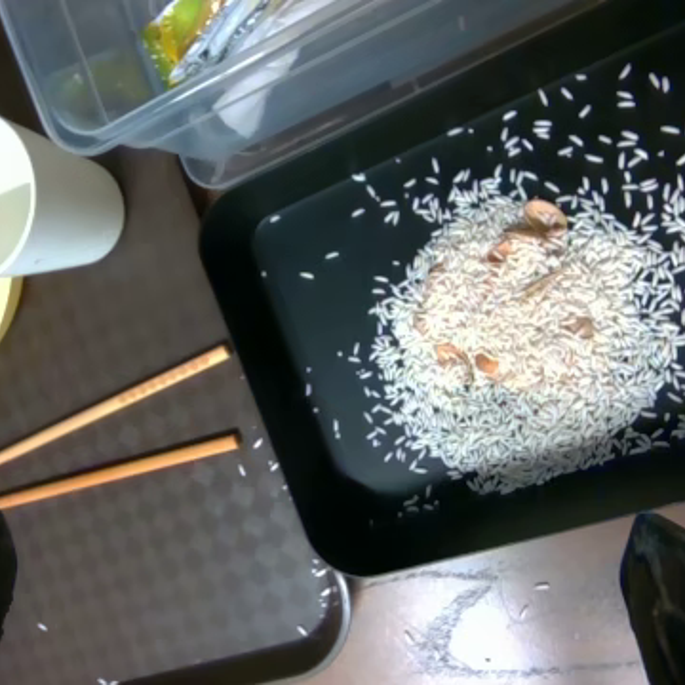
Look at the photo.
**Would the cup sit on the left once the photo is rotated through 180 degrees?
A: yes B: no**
B: no

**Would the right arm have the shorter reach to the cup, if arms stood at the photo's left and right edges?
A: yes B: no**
B: no

